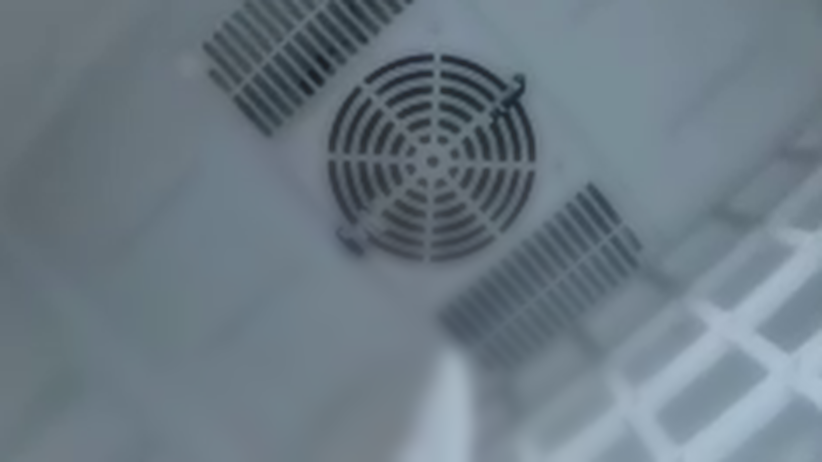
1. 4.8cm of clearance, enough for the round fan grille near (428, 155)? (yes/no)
No
